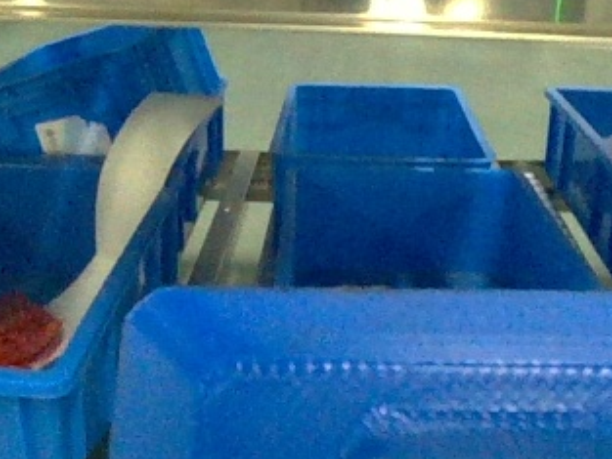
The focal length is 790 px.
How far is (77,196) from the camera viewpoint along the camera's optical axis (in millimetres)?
1056

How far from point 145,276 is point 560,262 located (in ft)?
1.534

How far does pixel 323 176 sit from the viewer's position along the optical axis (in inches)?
41.15

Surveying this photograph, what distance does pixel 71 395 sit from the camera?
2.179ft

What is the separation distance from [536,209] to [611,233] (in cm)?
20.9

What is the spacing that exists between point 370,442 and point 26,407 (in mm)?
631

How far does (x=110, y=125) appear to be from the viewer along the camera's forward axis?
109.3cm

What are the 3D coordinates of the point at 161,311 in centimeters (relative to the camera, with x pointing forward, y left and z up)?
(8.3, 1.5, -0.8)

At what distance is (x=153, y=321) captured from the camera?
82 millimetres

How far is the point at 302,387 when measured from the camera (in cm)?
7.8

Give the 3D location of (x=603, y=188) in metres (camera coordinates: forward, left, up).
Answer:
(1.152, -0.439, 0.061)

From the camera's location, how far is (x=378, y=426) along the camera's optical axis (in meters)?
0.074

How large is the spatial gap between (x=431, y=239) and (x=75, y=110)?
0.519 meters

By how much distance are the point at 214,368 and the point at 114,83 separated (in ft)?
3.447

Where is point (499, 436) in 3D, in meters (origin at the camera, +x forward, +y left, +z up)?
(0.072, -0.018, -0.019)

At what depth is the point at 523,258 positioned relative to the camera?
3.341 feet

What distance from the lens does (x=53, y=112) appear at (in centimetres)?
109.0

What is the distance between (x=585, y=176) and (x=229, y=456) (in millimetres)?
1258
